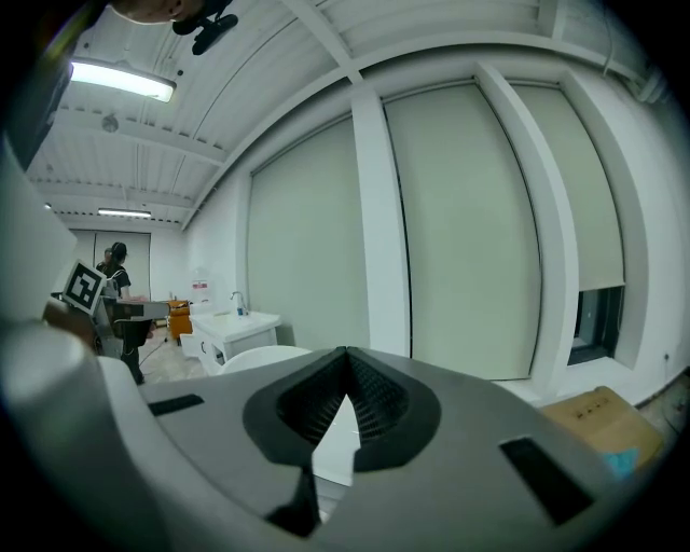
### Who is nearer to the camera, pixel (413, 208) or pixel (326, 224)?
pixel (413, 208)

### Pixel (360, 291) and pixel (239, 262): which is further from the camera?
pixel (239, 262)

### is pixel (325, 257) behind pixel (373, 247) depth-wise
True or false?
true

